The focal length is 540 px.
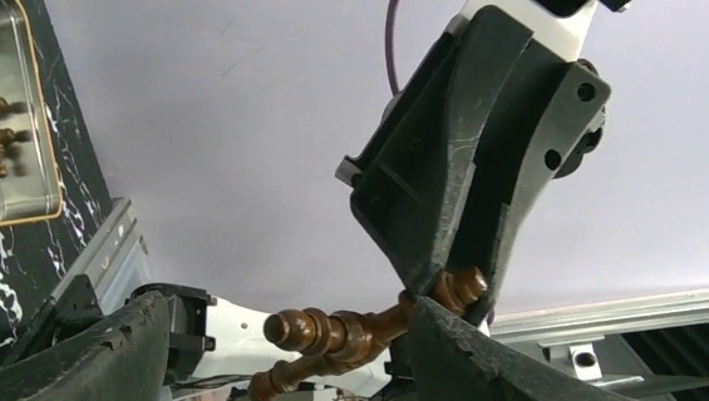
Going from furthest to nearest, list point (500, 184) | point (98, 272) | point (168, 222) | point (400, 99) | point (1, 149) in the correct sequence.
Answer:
point (168, 222) > point (98, 272) > point (1, 149) > point (400, 99) > point (500, 184)

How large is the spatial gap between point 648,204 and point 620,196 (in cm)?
4.6

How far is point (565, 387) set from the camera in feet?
0.275

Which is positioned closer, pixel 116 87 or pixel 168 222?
pixel 116 87

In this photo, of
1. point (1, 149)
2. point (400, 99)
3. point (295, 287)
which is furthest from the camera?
point (295, 287)

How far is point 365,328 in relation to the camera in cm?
18.0

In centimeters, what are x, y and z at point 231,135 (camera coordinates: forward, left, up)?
(70.3, 16.1, 8.4)

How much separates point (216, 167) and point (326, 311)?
29.2 cm

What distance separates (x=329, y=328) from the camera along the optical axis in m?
0.161

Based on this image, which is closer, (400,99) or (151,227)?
(400,99)

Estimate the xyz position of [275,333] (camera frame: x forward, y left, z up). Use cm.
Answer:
(15.1, 2.3, -3.8)

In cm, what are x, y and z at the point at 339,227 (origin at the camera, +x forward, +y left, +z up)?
(78.3, 2.3, -3.9)

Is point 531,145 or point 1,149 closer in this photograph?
point 531,145

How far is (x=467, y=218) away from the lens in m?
0.213

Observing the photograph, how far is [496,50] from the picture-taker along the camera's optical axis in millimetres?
223

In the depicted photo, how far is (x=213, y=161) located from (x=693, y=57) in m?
0.603

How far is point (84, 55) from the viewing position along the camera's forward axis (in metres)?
0.633

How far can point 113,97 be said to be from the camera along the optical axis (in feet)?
2.168

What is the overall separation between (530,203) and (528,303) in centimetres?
71.2

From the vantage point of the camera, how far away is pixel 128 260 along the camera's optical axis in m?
0.708

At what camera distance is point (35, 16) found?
0.558m

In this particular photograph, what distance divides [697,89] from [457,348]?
2.492ft

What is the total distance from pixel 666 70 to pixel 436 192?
0.631 m
